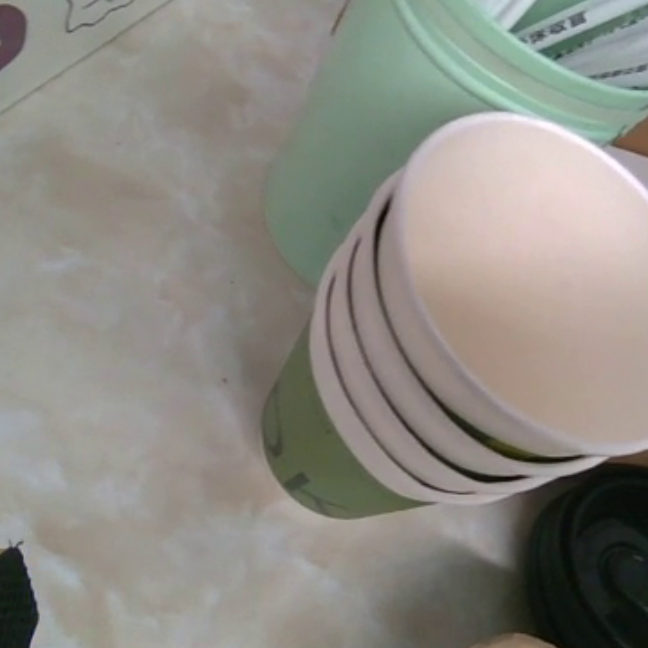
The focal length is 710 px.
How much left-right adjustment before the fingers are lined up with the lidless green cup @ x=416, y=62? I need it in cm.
right by 1.1 centimeters
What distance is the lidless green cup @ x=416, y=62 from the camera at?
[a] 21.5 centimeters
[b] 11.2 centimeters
a
